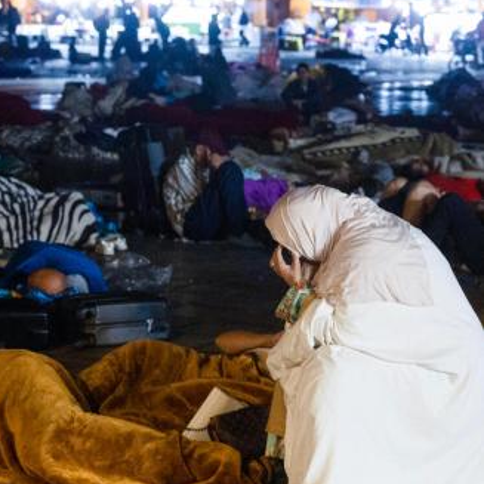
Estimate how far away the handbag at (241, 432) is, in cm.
575.0
